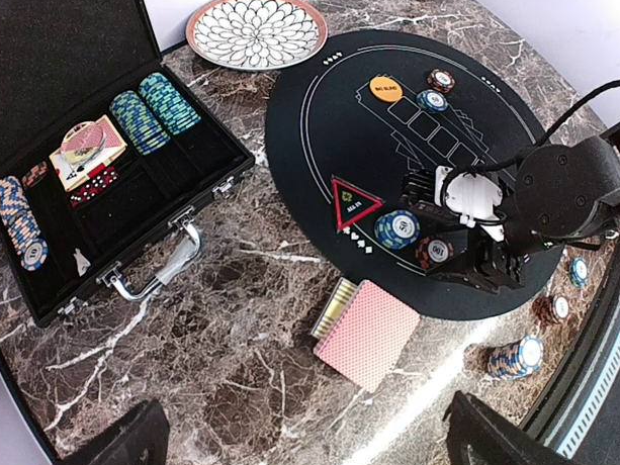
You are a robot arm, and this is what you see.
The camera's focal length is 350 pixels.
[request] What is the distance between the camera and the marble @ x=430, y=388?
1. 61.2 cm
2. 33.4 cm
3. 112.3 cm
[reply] 2
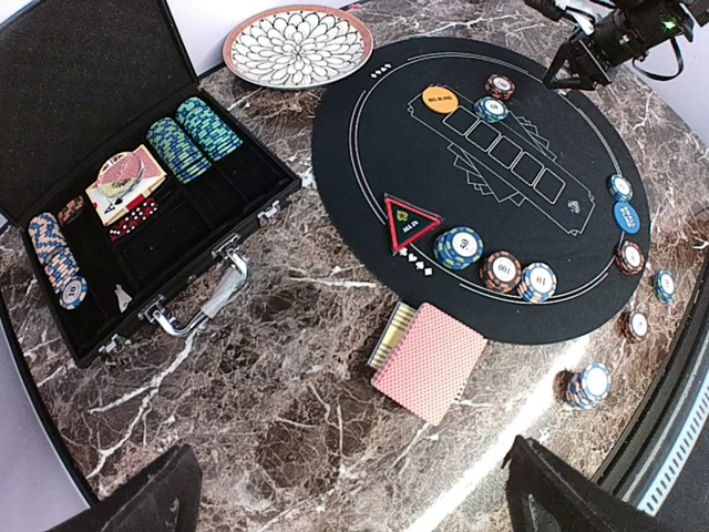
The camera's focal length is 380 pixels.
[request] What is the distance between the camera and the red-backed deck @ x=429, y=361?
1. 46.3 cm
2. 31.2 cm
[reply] 2
